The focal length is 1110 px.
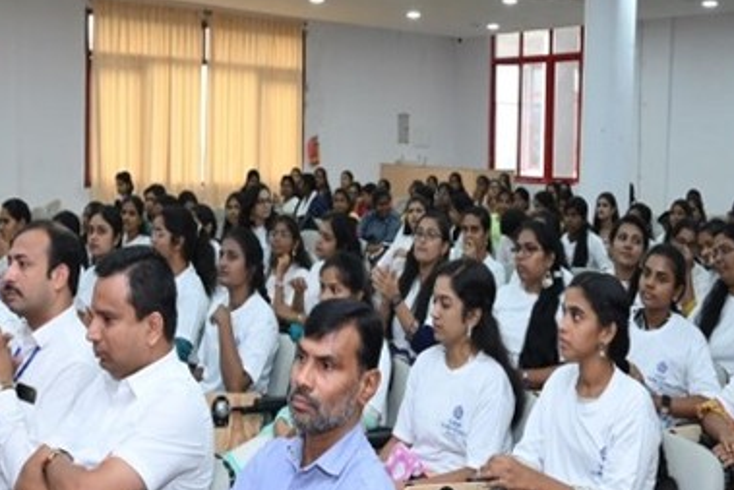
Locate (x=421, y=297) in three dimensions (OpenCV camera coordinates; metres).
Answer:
(0.23, 0.22, 4.67)

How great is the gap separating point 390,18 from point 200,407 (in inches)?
542

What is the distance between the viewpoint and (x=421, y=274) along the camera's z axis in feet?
16.6

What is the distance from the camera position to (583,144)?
994 centimetres

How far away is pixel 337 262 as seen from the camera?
12.3 feet

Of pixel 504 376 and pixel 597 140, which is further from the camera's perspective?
pixel 597 140

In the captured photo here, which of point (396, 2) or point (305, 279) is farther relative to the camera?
point (396, 2)

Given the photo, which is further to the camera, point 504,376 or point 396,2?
point 396,2

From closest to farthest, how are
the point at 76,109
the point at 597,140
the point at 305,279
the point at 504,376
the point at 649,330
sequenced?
1. the point at 504,376
2. the point at 649,330
3. the point at 305,279
4. the point at 597,140
5. the point at 76,109

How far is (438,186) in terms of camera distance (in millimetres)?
10625

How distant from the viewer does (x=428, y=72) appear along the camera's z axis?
58.6 feet

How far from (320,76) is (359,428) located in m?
14.5

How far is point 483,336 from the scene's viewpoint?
3191mm

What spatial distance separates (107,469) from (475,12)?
1329 centimetres

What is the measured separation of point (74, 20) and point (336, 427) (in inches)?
491

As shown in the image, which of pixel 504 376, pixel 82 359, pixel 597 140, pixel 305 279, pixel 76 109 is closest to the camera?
pixel 82 359

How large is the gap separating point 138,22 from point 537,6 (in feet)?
16.5

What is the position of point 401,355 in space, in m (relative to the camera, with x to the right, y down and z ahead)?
(0.15, 0.47, 4.68)

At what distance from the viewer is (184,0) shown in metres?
14.1

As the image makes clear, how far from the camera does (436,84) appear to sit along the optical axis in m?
18.0

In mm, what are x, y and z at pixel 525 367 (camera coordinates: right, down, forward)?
(632, 488, 4426)

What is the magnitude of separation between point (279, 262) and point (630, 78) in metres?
5.10

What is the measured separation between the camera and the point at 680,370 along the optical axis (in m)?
3.84
